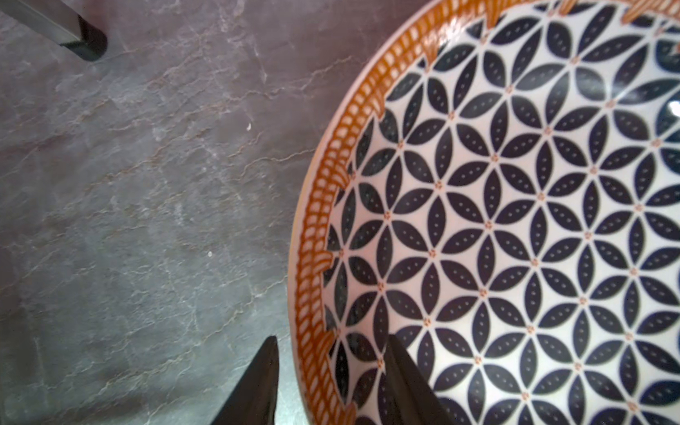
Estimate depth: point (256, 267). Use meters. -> 0.137 meters
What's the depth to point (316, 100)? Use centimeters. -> 13.7 centimeters
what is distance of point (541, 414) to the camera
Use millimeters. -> 125 millimeters
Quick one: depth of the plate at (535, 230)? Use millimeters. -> 123 millimeters
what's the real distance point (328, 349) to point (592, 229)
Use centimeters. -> 12.3 centimeters
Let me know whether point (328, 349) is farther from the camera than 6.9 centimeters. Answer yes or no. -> yes
